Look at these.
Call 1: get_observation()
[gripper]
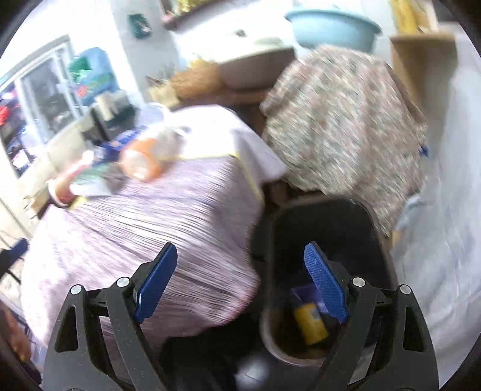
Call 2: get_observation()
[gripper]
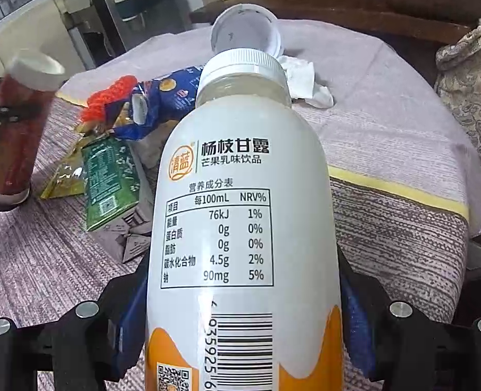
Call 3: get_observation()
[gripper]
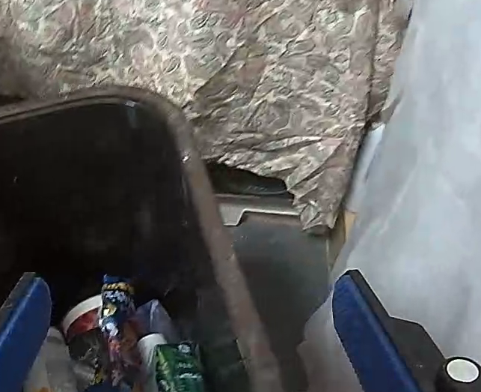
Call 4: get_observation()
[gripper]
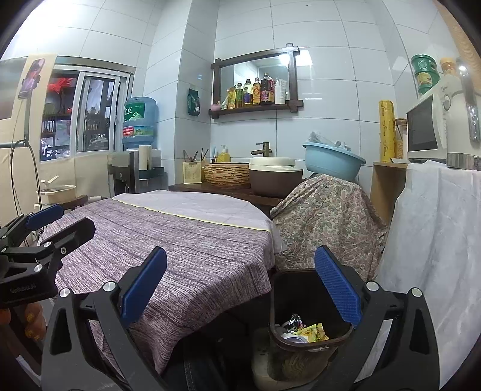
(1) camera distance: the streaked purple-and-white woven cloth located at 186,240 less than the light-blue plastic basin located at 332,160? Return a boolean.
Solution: true
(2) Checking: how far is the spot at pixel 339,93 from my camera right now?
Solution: 39.4 inches
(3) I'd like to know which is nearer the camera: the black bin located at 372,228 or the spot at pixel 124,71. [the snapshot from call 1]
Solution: the black bin located at 372,228
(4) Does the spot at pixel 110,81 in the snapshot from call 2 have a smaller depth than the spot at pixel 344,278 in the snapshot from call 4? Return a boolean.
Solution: false
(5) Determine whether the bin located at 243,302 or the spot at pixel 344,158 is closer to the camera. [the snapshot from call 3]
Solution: the bin located at 243,302
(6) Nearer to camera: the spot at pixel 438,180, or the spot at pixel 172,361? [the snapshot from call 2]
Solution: the spot at pixel 172,361
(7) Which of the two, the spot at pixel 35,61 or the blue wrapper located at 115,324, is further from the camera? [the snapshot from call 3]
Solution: the spot at pixel 35,61
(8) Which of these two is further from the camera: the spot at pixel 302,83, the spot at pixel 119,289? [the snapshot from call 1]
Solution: the spot at pixel 302,83
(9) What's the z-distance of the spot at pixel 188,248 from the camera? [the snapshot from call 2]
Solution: 3.1 inches
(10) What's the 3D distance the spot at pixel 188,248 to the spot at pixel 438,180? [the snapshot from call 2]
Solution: 7.8 inches
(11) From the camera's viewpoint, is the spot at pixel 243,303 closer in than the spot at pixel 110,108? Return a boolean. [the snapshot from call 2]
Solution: true
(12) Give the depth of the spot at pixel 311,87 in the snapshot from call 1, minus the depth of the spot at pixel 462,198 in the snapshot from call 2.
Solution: 10.2 inches
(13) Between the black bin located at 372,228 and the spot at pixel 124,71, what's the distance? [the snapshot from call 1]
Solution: 53.5 inches
